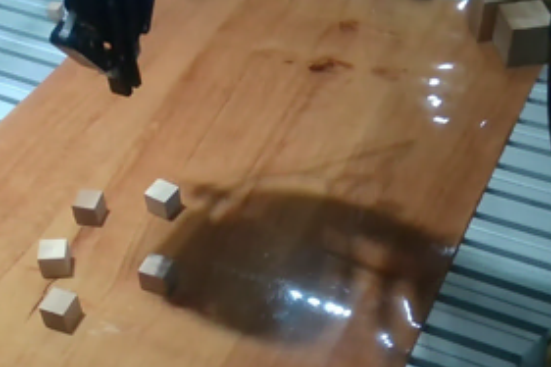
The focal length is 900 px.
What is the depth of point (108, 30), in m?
0.772
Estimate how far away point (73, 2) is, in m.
0.740
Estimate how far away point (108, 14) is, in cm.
75.6
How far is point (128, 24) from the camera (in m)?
0.787
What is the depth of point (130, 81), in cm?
82.5
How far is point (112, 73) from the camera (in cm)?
81.4
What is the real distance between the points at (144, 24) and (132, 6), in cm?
3.2
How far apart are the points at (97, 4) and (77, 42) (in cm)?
3.7
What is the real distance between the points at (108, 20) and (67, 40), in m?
0.044
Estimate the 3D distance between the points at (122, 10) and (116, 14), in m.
0.015
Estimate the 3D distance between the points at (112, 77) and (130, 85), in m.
0.018
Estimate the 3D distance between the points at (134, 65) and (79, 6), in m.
0.098
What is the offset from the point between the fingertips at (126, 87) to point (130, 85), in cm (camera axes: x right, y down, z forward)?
0.5, 0.1, -1.4
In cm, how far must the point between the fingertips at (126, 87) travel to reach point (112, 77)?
2.5
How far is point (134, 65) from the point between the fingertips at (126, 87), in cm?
2.6
